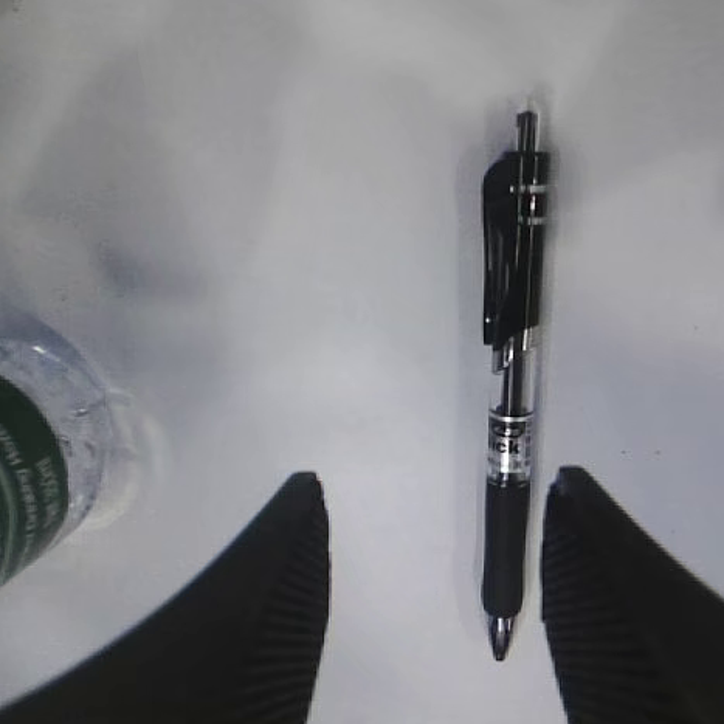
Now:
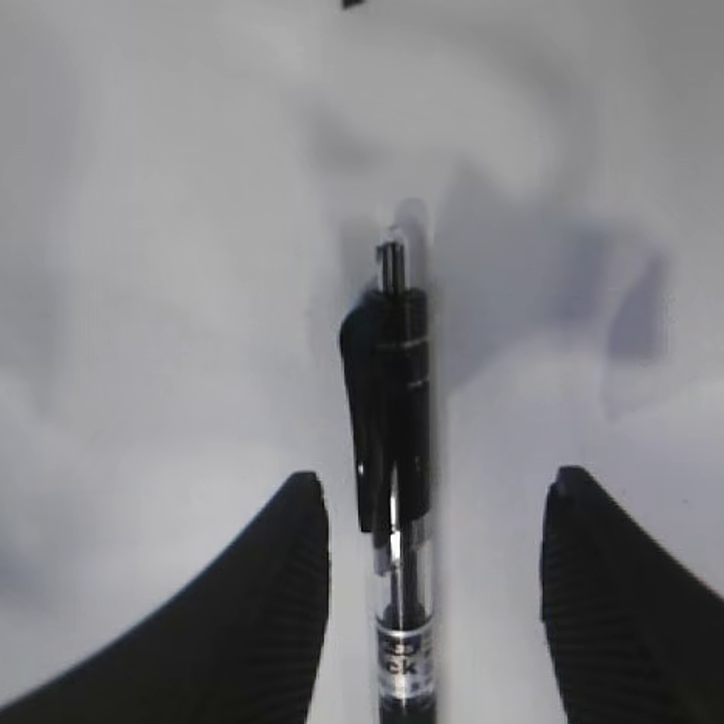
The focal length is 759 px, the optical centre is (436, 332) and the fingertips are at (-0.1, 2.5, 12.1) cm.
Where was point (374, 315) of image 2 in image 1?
[510, 165]
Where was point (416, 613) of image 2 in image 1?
[521, 406]
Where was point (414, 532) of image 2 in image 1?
[525, 340]
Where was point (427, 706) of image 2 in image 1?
[523, 484]
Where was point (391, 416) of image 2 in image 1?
[517, 243]
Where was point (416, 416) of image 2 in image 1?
[535, 245]
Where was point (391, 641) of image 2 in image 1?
[501, 425]
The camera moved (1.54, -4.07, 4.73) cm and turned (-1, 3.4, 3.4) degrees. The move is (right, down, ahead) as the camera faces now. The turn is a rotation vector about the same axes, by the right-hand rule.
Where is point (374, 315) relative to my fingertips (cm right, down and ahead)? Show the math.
Same point in image 1: (510, 165)
Lens distortion: small
Corrected for the turn = (510, 165) rotated by (1, -3.4, -3.4) degrees = (455, 149)
Parallax in y = 149 − 315 = -166 px
Pixels from centre = 149 − 332 = -183 px
Depth = (focal length × move down − pixels from centre × move ahead) / parallax = (759 × (-4.07) − (-183) × 4.73) / (-166) = (-3089.13 − (-865.59)) / (-166) = -2223.54 / (-166) = 13.4 cm
Right of the camera = (x − centre x) × depth / focal length = (374 − 436) × 13.4 / 759 = -1.1 cm
Down from the camera = (y − centre y) × depth / focal length = (315 − 332) × 13.4 / 759 = -0.3 cm
From the fingertips = (right, down, depth) − fingertips = (-1.1, -0.3, 13.4) − (-0.1, 2.5, 12.1) = (-1.0, -2.8, 1.3) cm
Would the fingertips close on that exact spot? no
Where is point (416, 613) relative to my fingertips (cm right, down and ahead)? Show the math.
Same point in image 1: (521, 406)
Lens distortion: small
Corrected for the turn = (521, 406) rotated by (1, -3.4, -3.4) degrees = (479, 389)
Parallax in y = 389 − 613 = -224 px
Pixels from centre = 389 − 332 = 57 px
Depth = (focal length × move down − pixels from centre × move ahead) / parallax = (759 × (-4.07) − 57 × 4.73) / (-224) = (-3089.13 − 269.61) / (-224) = -3358.74 / (-224) = 15.0 cm
Right of the camera = (x − centre x) × depth / focal length = (416 − 436) × 15.0 / 759 = -0.4 cm
Down from the camera = (y − centre y) × depth / focal length = (613 − 332) × 15.0 / 759 = 5.6 cm
From the fingertips = (right, down, depth) − fingertips = (-0.4, 5.6, 15.0) − (-0.1, 2.5, 12.1) = (-0.3, 3.1, 2.9) cm
Would the fingertips close on that exact spot? no
